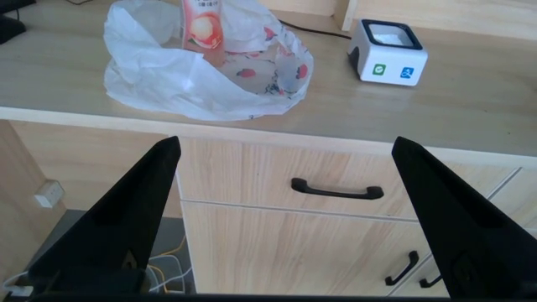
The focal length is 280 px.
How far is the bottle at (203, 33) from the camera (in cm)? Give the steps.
Real size ~ 5.6 cm
Endpoints: (183, 33), (222, 33)
Size in the image = 222 - 183 = 39 px
Distance from the camera = focal length * real size / size in the image = 280 * 5.6 / 39 = 40.2 cm
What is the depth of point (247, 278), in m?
0.58
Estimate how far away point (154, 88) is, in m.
0.24
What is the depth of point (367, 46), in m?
0.42
